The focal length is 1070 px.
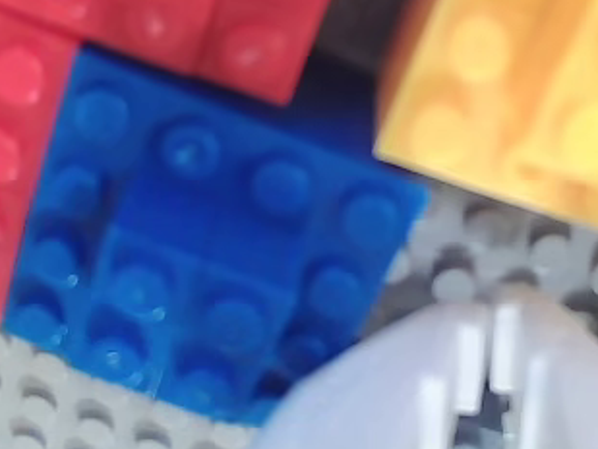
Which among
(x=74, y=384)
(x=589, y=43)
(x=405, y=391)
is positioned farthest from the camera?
(x=74, y=384)

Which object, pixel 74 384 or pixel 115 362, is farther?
pixel 74 384

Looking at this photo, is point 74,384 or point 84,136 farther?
point 74,384

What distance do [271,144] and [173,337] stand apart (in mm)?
18

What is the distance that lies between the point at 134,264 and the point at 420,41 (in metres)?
0.03

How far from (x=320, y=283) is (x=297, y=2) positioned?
25 millimetres

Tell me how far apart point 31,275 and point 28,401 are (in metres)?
0.04

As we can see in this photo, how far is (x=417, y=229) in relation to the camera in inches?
4.48

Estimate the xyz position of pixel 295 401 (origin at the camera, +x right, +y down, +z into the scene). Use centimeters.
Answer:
(-0.1, 1.6, 9.2)

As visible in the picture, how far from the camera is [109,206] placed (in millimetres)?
89

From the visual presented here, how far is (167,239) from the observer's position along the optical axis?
8.2 centimetres

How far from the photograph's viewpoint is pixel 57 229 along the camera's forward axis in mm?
91

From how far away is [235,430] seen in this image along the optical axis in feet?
0.42

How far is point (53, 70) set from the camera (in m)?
0.08

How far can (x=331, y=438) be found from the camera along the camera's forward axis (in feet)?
0.28

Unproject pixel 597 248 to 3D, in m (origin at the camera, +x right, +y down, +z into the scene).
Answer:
(0.033, 0.003, 0.115)

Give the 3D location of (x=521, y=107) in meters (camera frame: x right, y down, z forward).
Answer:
(0.016, -0.009, 0.077)

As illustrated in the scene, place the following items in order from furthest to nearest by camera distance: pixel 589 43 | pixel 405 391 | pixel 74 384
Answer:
pixel 74 384 → pixel 405 391 → pixel 589 43

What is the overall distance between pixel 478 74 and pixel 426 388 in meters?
0.03

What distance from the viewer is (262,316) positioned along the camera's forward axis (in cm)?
8.3

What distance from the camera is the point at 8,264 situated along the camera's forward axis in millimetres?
94
